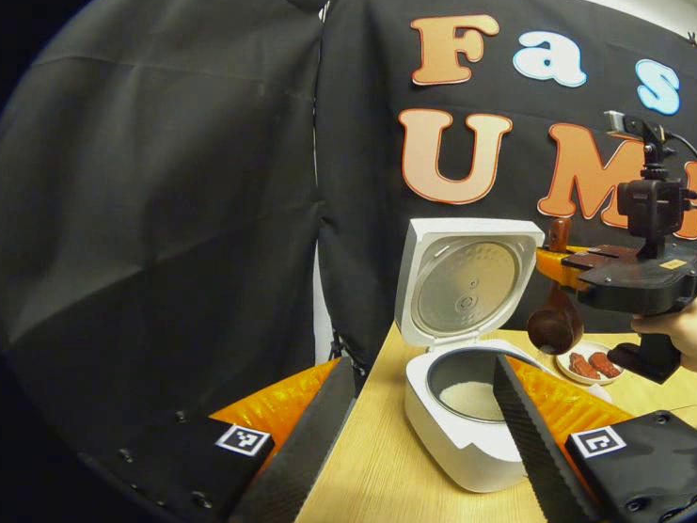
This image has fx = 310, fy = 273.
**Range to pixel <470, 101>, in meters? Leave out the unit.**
0.687

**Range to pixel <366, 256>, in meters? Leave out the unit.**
1.028

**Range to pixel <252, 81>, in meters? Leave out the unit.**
0.585

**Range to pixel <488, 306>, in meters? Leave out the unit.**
0.476

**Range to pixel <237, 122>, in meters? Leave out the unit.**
0.593

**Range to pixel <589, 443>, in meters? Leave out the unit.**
0.051

